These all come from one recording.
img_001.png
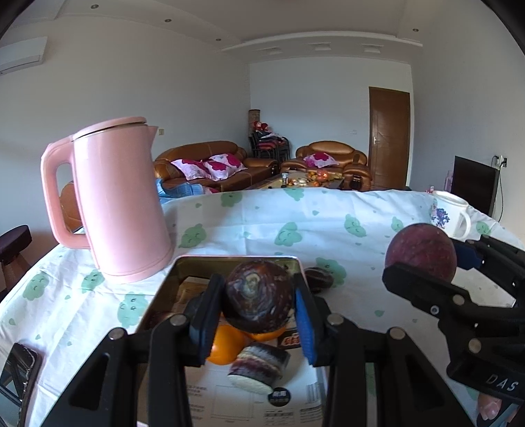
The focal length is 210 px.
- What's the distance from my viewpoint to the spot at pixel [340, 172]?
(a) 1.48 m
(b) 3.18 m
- (b)
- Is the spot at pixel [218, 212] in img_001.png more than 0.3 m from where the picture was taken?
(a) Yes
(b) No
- (a)
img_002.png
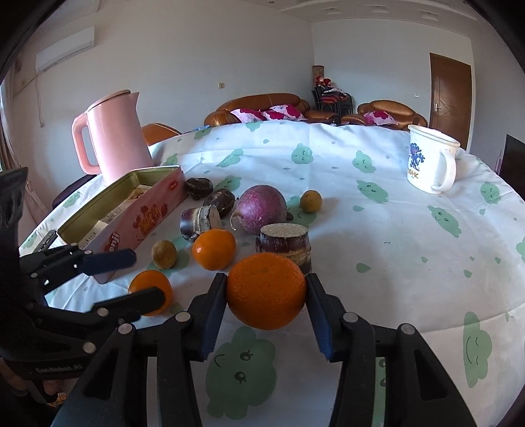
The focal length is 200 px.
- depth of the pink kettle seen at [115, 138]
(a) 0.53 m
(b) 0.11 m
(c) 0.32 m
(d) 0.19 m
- (c)
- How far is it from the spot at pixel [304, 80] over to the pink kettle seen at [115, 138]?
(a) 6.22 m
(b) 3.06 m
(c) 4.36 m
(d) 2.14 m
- (c)
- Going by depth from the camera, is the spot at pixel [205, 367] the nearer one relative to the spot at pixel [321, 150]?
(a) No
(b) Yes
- (b)
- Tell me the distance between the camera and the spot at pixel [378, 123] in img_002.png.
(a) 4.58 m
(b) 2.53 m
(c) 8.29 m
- (b)
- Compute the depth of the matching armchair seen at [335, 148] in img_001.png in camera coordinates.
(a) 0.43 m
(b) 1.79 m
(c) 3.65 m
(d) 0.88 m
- (c)
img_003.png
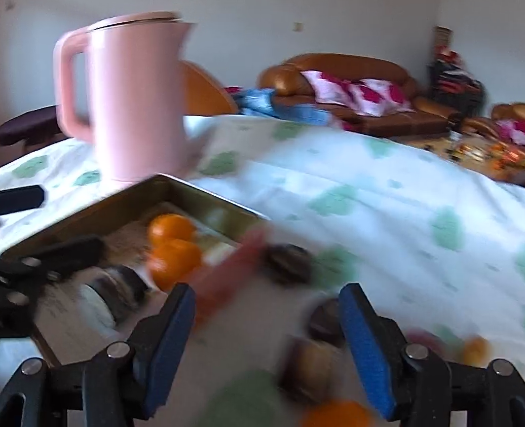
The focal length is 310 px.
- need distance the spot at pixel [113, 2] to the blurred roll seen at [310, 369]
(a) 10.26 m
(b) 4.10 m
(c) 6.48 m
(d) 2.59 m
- (d)
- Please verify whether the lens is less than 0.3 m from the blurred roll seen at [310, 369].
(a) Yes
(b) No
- (a)
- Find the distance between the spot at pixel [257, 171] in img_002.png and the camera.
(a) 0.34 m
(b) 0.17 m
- (a)
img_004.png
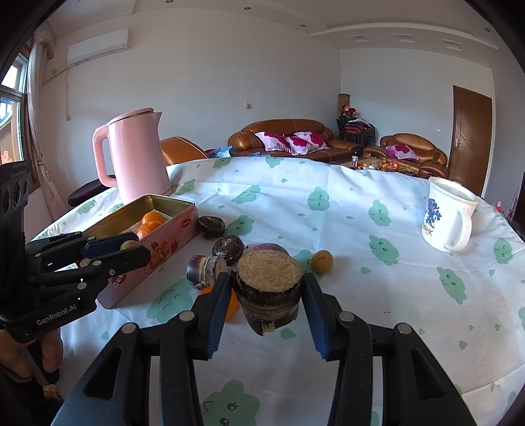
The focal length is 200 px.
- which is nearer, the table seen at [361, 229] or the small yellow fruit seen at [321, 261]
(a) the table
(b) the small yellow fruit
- (b)
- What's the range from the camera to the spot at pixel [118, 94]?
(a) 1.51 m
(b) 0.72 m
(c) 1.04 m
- (a)
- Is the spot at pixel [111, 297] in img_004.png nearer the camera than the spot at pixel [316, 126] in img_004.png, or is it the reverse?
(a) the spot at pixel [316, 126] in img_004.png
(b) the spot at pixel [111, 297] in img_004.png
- (b)
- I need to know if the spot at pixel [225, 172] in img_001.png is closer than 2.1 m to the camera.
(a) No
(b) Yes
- (a)
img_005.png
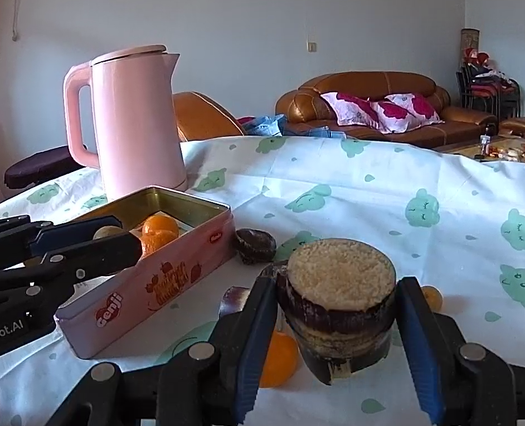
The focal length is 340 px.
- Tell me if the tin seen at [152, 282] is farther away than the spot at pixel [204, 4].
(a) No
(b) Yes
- (a)
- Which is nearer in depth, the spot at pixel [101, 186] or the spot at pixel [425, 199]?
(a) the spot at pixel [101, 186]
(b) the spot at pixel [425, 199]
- (b)
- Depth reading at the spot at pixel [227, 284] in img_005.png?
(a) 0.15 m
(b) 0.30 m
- (b)
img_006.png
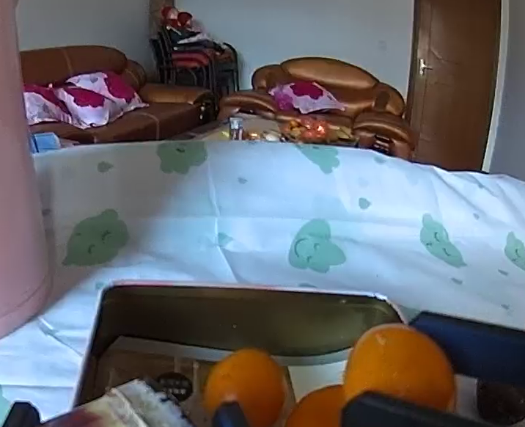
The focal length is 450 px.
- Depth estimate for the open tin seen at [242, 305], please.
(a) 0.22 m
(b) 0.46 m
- (a)
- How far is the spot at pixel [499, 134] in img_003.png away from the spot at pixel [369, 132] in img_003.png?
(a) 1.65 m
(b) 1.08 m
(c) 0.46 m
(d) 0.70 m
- (a)
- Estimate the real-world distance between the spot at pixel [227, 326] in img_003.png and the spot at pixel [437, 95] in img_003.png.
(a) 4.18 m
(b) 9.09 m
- (a)
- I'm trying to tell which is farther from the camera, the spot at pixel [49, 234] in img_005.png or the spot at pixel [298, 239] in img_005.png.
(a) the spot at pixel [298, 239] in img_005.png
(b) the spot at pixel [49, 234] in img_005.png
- (a)
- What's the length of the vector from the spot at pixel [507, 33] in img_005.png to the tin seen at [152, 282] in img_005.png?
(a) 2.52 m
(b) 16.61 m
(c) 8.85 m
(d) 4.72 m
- (d)
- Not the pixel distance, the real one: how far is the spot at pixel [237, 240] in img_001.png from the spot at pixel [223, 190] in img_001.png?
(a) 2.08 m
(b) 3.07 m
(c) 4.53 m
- (a)
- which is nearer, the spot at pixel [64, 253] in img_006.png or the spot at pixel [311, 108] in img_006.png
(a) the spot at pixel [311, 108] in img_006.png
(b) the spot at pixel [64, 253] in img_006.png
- (b)
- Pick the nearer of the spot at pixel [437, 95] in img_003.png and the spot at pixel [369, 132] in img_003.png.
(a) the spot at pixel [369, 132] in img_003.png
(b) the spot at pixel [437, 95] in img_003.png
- (a)
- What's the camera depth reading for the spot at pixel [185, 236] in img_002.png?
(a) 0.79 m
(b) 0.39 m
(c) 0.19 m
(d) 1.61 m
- (c)
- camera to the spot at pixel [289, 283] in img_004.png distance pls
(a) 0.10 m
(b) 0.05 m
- (a)
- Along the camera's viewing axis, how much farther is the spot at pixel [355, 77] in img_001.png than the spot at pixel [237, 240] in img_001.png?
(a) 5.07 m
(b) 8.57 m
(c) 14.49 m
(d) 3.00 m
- (d)
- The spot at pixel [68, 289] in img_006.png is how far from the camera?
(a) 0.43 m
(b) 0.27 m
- (b)
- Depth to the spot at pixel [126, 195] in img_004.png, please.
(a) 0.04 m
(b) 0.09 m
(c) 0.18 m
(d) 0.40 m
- (d)
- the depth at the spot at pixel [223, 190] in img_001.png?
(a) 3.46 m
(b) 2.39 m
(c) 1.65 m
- (b)
